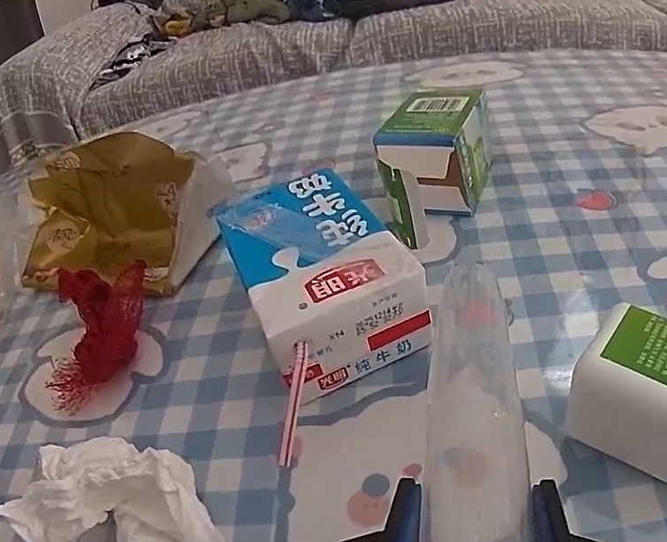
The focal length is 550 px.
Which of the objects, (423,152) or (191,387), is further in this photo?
(423,152)

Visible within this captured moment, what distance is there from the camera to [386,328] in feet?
0.696

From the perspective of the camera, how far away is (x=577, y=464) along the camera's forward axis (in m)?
0.166

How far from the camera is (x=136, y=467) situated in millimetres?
166

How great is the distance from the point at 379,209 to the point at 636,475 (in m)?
0.213

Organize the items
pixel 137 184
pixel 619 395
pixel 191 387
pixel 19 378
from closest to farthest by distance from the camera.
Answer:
pixel 619 395, pixel 191 387, pixel 19 378, pixel 137 184

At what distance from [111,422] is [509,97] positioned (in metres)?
0.385

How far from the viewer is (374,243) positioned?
0.224 m

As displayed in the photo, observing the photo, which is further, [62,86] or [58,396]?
[62,86]

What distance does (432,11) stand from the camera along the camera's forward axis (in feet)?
3.306

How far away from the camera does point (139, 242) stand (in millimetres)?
349

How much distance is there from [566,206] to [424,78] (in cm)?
27.0

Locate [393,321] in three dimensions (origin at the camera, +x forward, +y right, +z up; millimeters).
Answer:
(211, 23, -19)

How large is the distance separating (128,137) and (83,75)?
1051 mm

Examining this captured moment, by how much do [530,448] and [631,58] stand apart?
501 millimetres

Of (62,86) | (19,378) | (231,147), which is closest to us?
(19,378)

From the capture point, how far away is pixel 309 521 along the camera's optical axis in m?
0.177

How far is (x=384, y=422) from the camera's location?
20.3 centimetres

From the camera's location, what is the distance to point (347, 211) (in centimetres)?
24.7

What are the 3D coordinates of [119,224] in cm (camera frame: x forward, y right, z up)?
(35.6, -14.7, 3.6)

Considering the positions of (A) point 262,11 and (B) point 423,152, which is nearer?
(B) point 423,152

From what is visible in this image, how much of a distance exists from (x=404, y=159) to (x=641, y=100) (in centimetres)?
26.3

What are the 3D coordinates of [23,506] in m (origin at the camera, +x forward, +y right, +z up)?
(0.160, -0.116, -0.074)
